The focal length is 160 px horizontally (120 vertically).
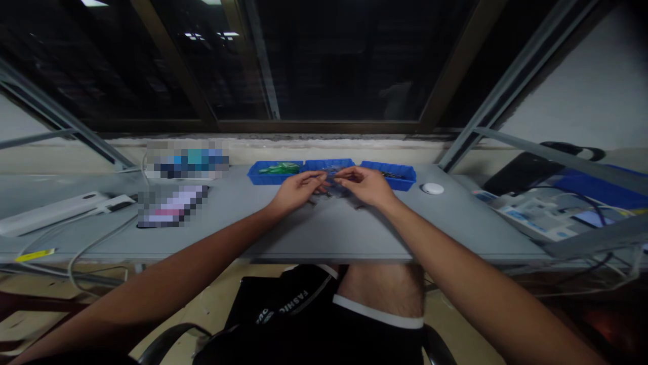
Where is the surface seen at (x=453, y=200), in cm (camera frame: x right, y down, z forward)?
(33.4, 5.5, 40.7)

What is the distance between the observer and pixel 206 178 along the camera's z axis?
0.496m

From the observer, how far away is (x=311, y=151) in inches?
22.56

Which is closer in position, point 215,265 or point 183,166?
point 215,265

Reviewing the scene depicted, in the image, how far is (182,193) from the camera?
420mm

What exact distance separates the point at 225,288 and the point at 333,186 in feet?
3.624

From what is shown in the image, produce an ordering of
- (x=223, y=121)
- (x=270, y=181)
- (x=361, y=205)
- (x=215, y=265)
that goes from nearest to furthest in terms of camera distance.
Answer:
(x=215, y=265) → (x=361, y=205) → (x=270, y=181) → (x=223, y=121)

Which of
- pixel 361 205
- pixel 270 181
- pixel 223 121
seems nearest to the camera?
pixel 361 205

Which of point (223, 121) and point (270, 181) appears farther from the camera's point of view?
point (223, 121)

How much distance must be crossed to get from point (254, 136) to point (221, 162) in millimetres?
160

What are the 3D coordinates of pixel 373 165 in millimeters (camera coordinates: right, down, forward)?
(155, -73, 488)

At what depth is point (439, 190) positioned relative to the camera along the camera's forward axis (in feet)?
1.383

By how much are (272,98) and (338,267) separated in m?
0.696

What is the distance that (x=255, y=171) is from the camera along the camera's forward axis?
0.456 meters

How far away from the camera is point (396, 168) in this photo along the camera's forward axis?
480 mm

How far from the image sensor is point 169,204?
1.307ft

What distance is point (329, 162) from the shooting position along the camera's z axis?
50.9 cm

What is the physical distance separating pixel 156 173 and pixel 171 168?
3.6cm

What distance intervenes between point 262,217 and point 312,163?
0.923 feet

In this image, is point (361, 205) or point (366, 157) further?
point (366, 157)

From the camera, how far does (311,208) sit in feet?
1.232

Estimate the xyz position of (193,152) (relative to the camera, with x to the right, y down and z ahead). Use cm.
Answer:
(-39.8, -12.6, 48.7)

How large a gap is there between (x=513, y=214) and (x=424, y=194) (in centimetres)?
24.0
